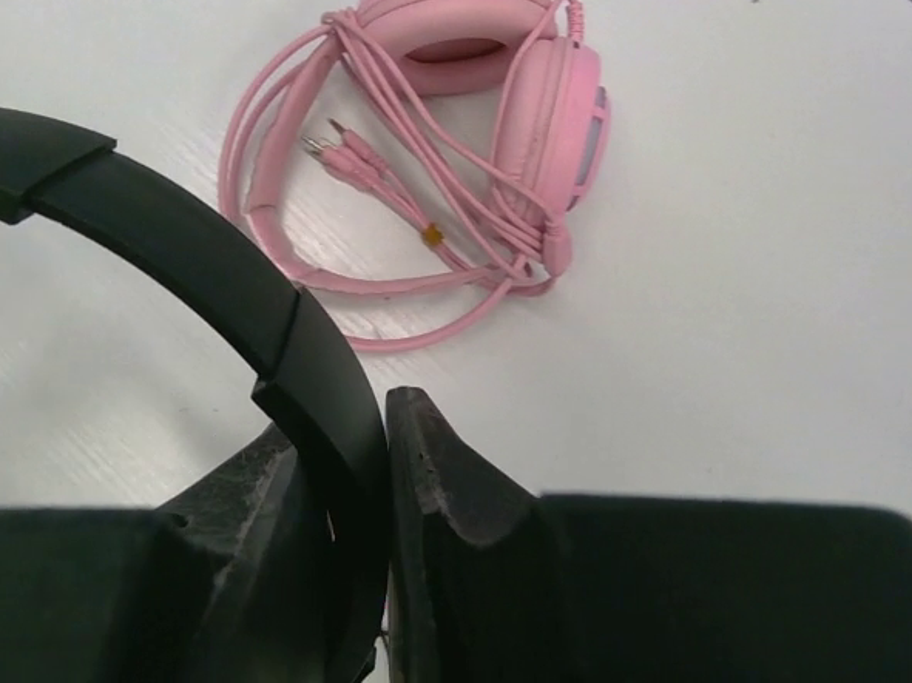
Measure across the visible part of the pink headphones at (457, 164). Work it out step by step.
True size ≈ 18.0 cm
Edges: (320, 26), (562, 270)
Size in pixels = √((562 - 320)² + (270 - 26)²) = 344 px
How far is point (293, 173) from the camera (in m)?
0.394
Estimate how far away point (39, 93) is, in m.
0.390
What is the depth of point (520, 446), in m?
0.388
